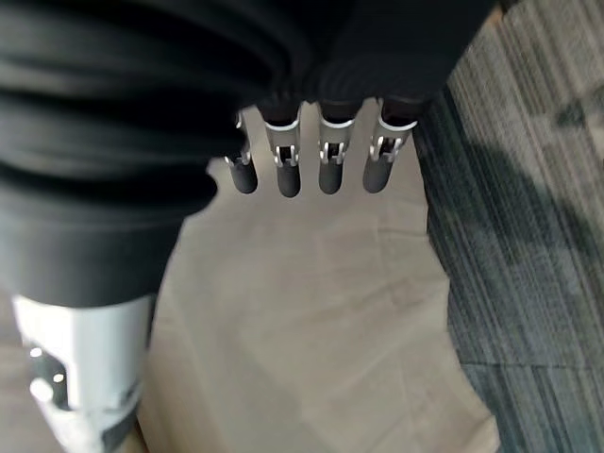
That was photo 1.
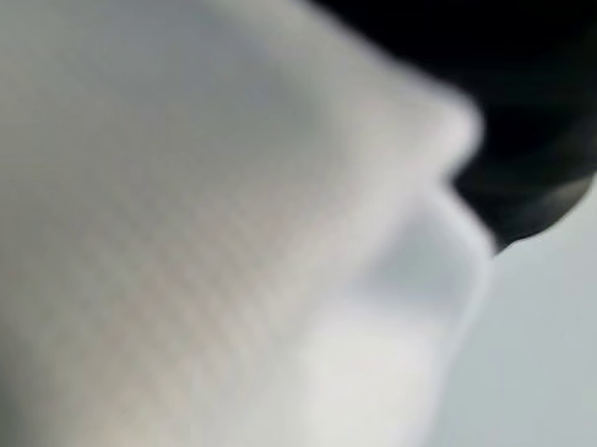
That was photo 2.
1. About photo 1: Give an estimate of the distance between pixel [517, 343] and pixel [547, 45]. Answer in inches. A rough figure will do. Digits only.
20
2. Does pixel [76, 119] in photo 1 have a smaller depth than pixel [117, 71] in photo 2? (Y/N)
Y
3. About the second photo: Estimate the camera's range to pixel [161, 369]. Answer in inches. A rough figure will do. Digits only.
3
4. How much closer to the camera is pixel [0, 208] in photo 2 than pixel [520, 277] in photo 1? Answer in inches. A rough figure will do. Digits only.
18
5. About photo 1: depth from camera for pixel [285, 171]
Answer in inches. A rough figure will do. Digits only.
7
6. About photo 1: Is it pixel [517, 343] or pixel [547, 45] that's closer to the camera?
pixel [547, 45]
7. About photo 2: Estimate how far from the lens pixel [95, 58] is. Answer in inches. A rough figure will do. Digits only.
3
